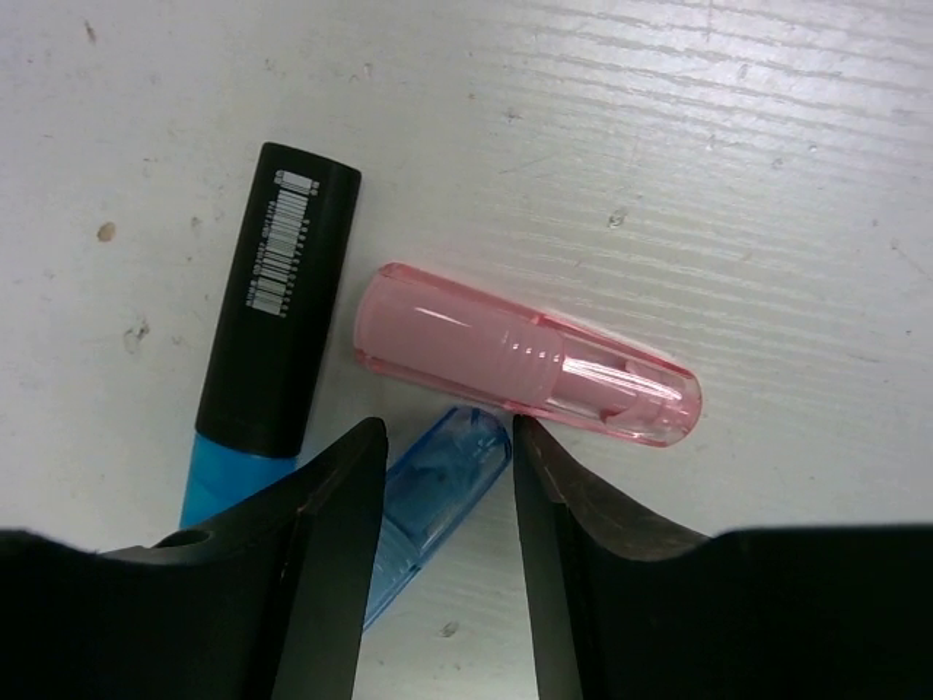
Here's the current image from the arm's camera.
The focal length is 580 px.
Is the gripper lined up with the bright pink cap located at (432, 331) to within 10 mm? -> no
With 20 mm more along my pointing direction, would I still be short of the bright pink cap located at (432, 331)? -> no
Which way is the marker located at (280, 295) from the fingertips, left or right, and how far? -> Measured left/right from the fingertips, the marker located at (280, 295) sits 39 mm left.
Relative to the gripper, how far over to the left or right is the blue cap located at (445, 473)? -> Seen from the wrist camera, the blue cap located at (445, 473) is offset from the fingertips by 1 mm left.
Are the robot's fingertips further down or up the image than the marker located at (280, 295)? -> The robot's fingertips are further down in the image.
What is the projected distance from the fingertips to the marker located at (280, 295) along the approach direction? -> In the pointing direction, the distance still to close between the jaws and the marker located at (280, 295) is 16 mm.
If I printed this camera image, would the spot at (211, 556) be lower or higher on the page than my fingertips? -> In the camera image, the spot at (211, 556) appears lower than the fingertips.
